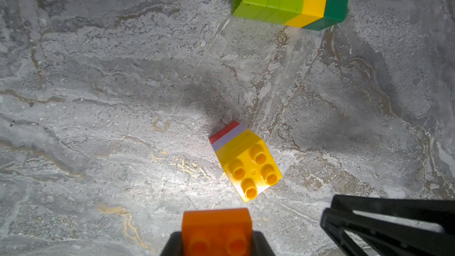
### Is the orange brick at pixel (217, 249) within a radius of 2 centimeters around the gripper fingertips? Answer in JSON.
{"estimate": true}

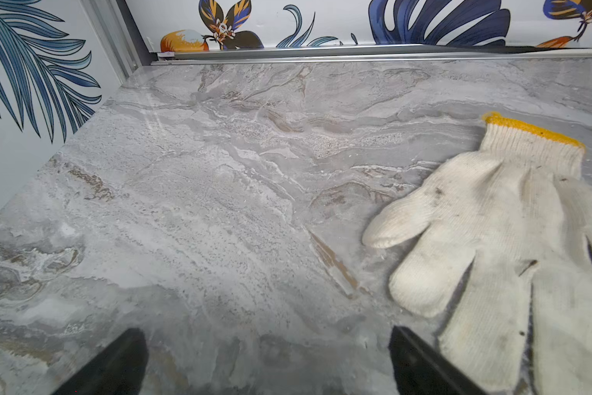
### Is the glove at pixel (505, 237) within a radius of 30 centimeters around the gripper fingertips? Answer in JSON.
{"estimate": true}

